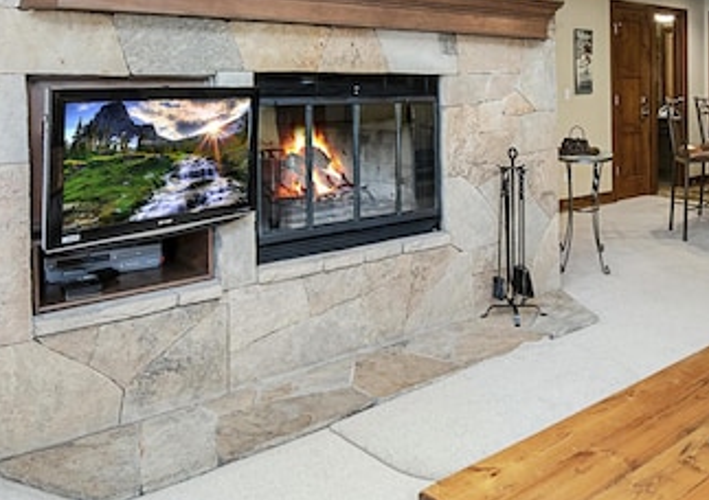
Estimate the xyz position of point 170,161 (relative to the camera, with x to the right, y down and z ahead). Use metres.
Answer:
(-0.69, -0.35, 3.00)

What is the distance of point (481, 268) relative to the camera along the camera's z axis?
4.15 m

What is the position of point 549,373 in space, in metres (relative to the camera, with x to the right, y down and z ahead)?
(0.88, 0.55, 3.34)

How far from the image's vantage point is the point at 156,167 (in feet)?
9.78

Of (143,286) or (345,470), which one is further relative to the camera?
(143,286)

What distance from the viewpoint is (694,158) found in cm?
594

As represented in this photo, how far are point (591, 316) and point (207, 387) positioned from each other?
2019 millimetres

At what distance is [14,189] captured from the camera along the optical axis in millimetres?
2801

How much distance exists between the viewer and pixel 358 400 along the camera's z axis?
3.17 meters

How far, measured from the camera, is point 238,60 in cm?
316

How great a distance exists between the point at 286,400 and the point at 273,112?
124 centimetres

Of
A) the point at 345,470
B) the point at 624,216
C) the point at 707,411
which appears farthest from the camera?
the point at 624,216

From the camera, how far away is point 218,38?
3104mm

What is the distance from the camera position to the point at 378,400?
125 inches

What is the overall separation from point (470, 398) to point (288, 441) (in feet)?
2.48

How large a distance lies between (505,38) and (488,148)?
0.62m

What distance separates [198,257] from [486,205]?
62.6 inches

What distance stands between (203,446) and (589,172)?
5.51 metres

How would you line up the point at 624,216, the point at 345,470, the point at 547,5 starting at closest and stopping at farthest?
the point at 345,470
the point at 547,5
the point at 624,216

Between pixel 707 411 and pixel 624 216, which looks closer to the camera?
pixel 707 411

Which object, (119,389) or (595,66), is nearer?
(119,389)

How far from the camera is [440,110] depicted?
3873 mm

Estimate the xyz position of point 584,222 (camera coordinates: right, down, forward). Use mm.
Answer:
(2185, -251, 6868)
